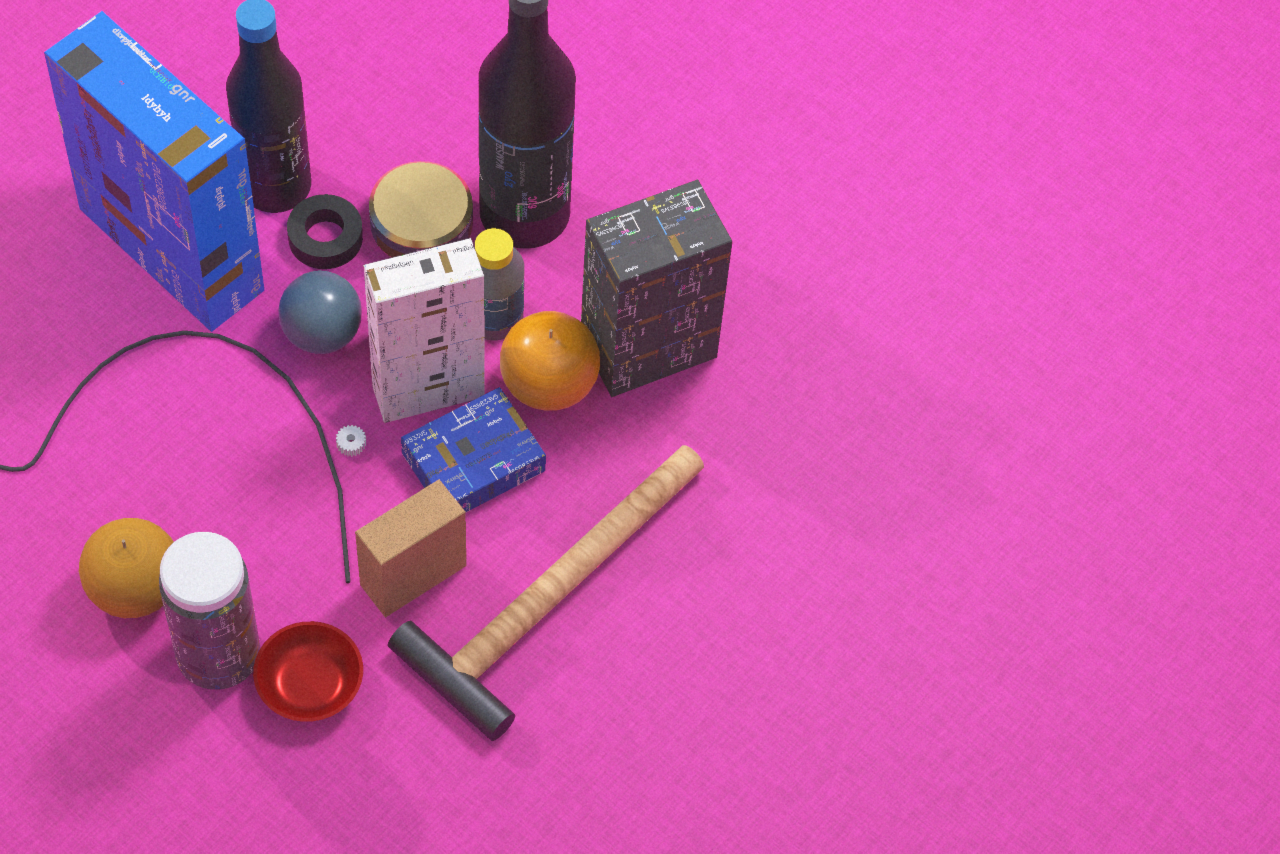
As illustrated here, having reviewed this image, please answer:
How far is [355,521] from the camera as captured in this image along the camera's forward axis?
2258 mm

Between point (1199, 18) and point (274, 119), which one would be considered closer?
point (274, 119)

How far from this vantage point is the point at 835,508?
2282 millimetres

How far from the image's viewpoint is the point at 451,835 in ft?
7.005

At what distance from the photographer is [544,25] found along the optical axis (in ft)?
7.120

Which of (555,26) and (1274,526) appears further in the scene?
(555,26)

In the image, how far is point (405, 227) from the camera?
235.0cm

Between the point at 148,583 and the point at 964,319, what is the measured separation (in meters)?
0.700

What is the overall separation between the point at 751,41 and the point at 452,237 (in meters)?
0.341

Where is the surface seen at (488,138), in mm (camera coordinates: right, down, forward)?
(-119, -227, 2272)

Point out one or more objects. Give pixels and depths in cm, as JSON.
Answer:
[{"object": "hammer", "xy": [535, 602], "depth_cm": 220.3}, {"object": "bottle", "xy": [269, 112], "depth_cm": 227.1}]

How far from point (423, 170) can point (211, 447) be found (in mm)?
294

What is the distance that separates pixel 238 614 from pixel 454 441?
25.8cm

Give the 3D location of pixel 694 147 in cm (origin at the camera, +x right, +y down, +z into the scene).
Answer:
(4.6, -23.7, 244.4)

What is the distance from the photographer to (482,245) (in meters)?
2.261

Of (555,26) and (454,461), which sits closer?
(454,461)

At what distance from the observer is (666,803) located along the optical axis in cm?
215.5

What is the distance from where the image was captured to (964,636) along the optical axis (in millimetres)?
2233
